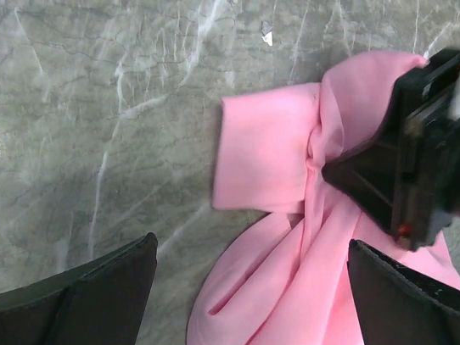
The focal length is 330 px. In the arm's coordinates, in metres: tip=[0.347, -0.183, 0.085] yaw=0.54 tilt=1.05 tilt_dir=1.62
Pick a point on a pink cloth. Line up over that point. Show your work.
Pink cloth: pixel (274, 330)
Going straight down, the gripper lands at: (181, 232)
Gap right in the image ~ 0.050 m
Gap up in the image ~ -0.063 m
Image right, in the arm's axes = (cos(yaw), sin(yaw)) = (cos(0.54), sin(0.54)) = (0.858, 0.514)
Image up, in the arm's axes = (-sin(yaw), cos(yaw)) = (-0.514, 0.858)
Move = gap right * image right + gap up * image up = 0.050 * (0.858, 0.514) + (-0.063) * (-0.514, 0.858) = (0.075, -0.028) m
Target = tip + move = (0.347, -0.183) + (0.075, -0.028) = (0.422, -0.211) m
Distance to move = sqrt(0.075**2 + (-0.028)**2) = 0.080 m
Lined up to begin with (within 0.02 m)? 0.080 >= 0.02, so no
